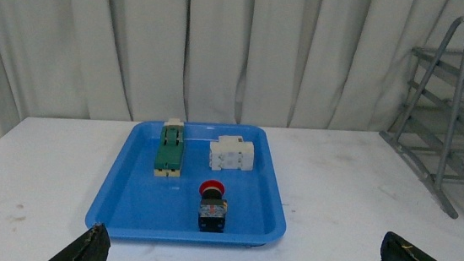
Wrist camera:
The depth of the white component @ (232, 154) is 58 cm.
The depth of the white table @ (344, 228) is 49 cm.
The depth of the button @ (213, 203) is 47 cm.
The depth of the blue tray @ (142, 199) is 53 cm.
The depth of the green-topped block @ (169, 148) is 61 cm.
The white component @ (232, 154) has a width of 8 cm.
